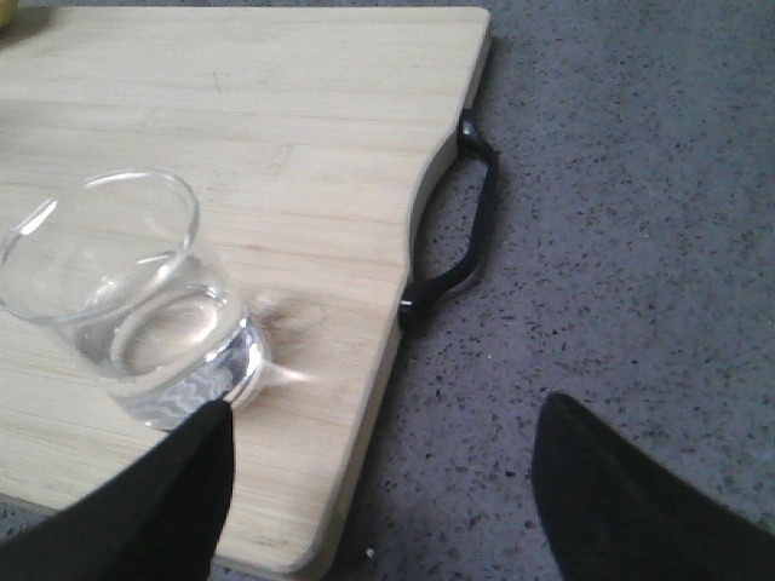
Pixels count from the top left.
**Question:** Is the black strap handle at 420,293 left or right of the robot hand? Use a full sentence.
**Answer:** From the hand's current position, the black strap handle at 420,293 is to the right.

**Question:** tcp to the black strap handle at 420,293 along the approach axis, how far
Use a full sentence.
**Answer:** Ignoring sideways offset, the black strap handle at 420,293 is ahead of the fingertips along the approach axis by 8.5 centimetres.

